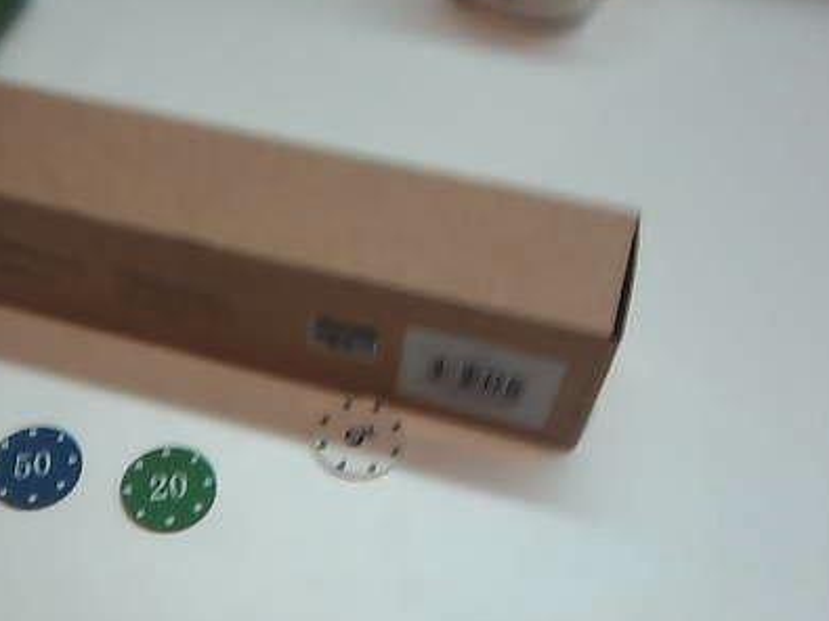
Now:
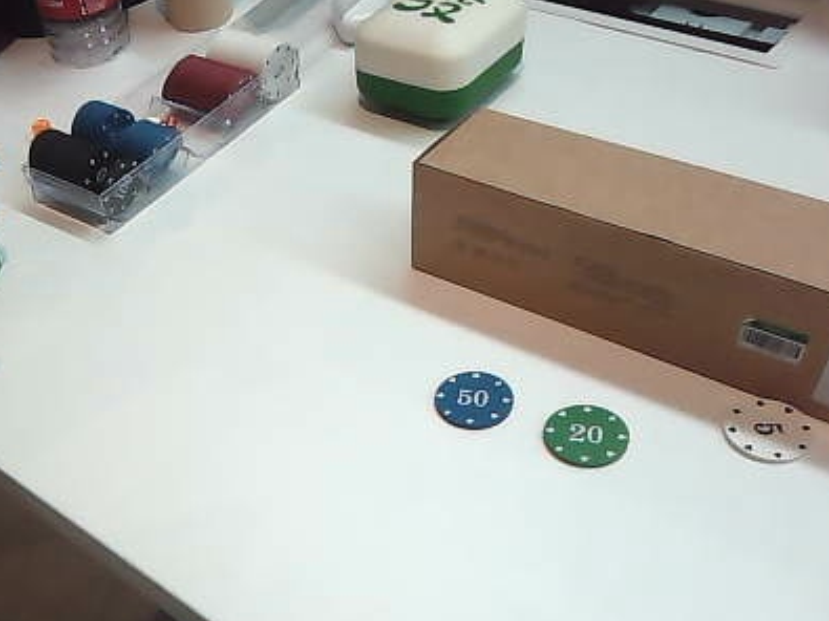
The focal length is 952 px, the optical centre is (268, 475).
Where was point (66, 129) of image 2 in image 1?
out of view
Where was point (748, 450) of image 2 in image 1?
[340, 468]
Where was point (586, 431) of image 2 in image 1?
[168, 483]
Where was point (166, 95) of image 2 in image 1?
out of view
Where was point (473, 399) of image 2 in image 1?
[33, 467]
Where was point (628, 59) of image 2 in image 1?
out of view
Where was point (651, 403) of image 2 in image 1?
[235, 428]
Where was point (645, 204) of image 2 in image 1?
[172, 195]
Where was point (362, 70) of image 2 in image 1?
out of view
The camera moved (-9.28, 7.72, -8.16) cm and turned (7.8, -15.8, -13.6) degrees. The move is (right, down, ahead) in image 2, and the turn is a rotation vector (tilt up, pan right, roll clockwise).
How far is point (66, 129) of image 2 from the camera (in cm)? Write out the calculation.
In image 1: out of view, so can't triangulate
Estimated depth: about 70.1 cm
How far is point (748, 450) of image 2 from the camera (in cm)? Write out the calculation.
In image 1: (340, 468)
Lens distortion: small
Without the rotation = (340, 468) rotated by (-7.8, 15.8, 13.6) degrees = (600, 653)
Shift in y = 653 - 450 = 203 px
Pixels from centre = 653 - 475 = 178 px
Depth = (focal length * move down - pixels from centre * move ahead) / shift = (952 * 7.72 - 178 * (-8.16)) / 203 = (7349.44 - (-1452.48)) / 203 = 8801.92 / 203 = 43.4 cm
